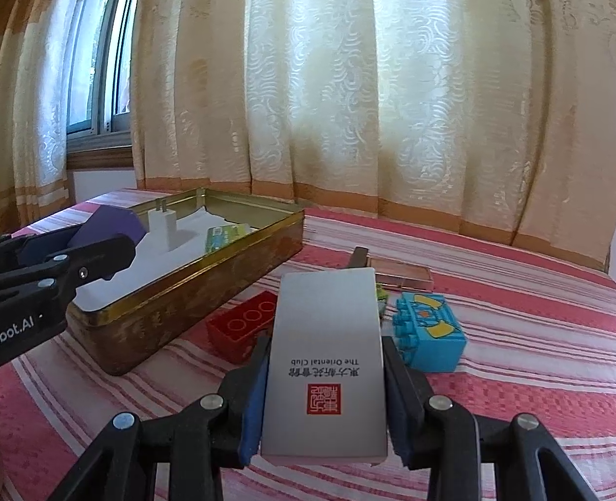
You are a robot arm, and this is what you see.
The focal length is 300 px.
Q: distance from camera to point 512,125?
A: Around 15.1 in
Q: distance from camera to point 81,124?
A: Around 31.9 in
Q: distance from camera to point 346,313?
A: Around 4.4 in
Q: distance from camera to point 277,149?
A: Around 20.7 in
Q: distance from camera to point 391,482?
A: Around 4.6 in
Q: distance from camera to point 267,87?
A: Around 18.5 in
